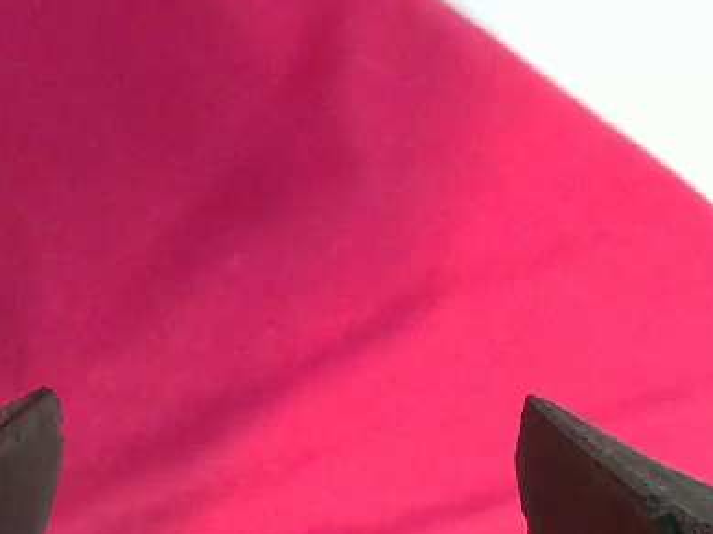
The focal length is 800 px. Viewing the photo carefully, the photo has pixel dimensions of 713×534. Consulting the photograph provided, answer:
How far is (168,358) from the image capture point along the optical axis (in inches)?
6.77

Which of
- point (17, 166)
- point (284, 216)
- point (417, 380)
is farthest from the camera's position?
point (417, 380)

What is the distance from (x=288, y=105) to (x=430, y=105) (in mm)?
37

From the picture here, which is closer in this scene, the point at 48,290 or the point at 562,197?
the point at 48,290

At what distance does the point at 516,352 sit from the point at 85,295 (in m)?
0.13

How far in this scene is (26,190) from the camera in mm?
143

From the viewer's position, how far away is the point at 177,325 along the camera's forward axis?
171 mm

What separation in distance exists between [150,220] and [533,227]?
10.7cm

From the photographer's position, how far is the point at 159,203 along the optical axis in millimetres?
158

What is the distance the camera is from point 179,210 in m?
0.16

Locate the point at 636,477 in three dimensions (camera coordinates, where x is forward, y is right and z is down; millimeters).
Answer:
(104, 36, 27)

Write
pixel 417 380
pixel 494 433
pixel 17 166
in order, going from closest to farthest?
pixel 17 166 → pixel 417 380 → pixel 494 433

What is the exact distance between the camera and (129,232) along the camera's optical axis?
157 millimetres

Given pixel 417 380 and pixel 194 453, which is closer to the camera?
pixel 194 453

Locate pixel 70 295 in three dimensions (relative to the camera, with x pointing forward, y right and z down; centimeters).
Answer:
(15.5, -5.7, 0.6)

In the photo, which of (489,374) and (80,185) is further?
(489,374)

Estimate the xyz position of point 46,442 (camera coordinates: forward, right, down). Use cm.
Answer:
(13.4, -5.5, 3.1)

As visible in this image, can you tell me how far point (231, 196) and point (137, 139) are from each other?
0.079ft

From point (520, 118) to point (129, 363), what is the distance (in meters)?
0.11

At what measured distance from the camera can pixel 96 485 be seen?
0.567 feet

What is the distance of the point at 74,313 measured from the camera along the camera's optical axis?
157 mm

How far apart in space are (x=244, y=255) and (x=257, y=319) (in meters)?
0.02

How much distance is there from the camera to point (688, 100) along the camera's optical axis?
237 mm
